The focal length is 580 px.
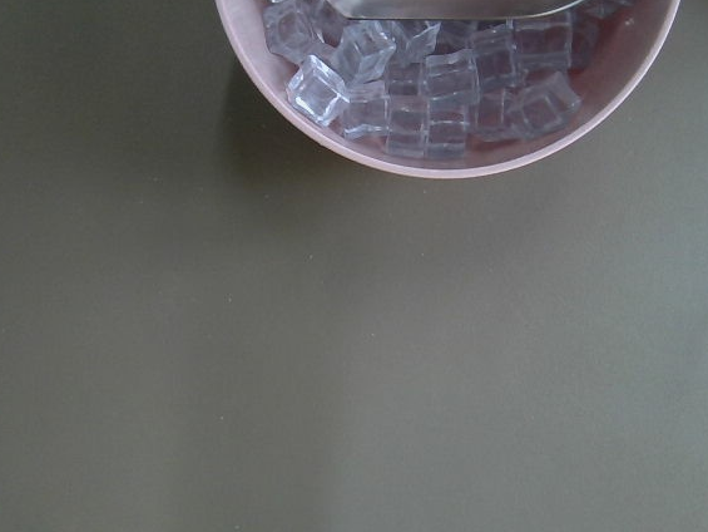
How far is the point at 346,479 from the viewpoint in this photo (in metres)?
0.335

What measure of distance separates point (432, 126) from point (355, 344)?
130 millimetres

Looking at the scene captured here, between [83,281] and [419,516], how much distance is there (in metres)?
0.236

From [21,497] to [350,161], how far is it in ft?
0.904

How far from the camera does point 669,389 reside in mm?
323

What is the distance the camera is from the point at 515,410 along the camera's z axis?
32.8 centimetres

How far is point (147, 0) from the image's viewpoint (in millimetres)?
335

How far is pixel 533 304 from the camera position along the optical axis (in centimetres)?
32.6

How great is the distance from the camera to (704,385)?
0.322 meters

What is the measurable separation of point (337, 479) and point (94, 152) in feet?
0.774

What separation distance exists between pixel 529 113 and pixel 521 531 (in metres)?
0.230

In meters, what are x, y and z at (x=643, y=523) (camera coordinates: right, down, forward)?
(0.163, 0.145, 0.325)

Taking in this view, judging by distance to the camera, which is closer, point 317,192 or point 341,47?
point 341,47

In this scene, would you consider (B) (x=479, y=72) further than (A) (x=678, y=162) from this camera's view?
No

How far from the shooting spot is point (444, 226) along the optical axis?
0.328 m

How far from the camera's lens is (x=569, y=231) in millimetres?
324

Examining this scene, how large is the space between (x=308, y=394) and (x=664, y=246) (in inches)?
8.57

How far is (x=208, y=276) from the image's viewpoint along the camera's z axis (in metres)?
0.337

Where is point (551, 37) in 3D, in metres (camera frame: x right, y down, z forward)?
(0.092, -0.106, 0.264)

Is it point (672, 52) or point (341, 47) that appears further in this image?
point (672, 52)

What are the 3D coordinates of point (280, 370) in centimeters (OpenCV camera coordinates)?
(-4.2, 6.0, 33.6)
